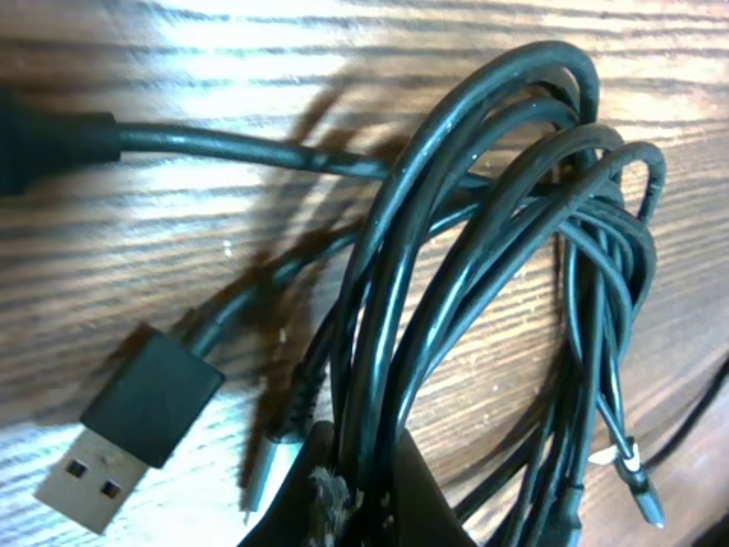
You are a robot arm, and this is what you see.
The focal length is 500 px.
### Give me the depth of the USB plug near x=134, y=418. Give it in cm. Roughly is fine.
8 centimetres

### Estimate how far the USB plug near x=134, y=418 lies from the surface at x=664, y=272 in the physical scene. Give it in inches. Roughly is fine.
7 inches

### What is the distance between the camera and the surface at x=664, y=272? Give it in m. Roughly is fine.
0.18 metres

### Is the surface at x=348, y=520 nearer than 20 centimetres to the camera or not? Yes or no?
Yes

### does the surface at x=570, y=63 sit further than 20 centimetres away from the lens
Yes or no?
No

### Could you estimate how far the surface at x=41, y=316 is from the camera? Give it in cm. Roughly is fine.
8 centimetres

